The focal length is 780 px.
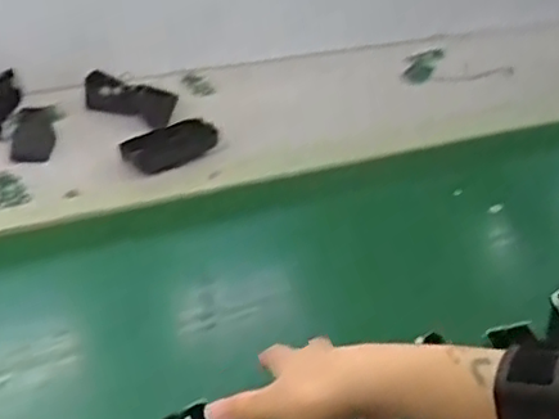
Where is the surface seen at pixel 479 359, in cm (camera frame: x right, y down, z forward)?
(10.0, 7.5, 38.9)

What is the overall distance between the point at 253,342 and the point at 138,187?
39.0 centimetres

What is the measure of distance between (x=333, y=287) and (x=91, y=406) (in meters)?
0.531

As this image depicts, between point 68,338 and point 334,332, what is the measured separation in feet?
1.717

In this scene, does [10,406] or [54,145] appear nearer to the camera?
[10,406]

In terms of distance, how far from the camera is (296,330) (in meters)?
1.111

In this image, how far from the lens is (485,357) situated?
39.0 cm

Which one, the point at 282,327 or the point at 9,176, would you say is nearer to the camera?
the point at 9,176

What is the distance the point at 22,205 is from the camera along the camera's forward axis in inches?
30.24

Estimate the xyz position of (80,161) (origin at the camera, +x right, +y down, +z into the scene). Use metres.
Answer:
(-0.218, -0.053, 0.848)

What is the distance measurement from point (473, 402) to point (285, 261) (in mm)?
697

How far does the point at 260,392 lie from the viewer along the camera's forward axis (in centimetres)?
47.1

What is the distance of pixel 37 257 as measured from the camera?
711mm

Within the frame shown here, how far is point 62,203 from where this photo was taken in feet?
2.543

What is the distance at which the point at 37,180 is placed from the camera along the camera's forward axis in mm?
812

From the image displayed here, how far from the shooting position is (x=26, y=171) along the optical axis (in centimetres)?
82.5

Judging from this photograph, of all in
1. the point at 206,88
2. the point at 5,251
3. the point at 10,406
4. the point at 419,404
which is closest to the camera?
the point at 419,404

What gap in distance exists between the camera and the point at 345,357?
0.442 metres

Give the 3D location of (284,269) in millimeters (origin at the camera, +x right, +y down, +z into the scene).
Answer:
(7, 83, 1083)

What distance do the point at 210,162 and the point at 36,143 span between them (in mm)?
193

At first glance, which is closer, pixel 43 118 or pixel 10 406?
pixel 10 406

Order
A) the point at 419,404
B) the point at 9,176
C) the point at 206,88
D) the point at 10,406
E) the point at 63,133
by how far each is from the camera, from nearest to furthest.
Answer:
the point at 419,404 → the point at 10,406 → the point at 9,176 → the point at 63,133 → the point at 206,88
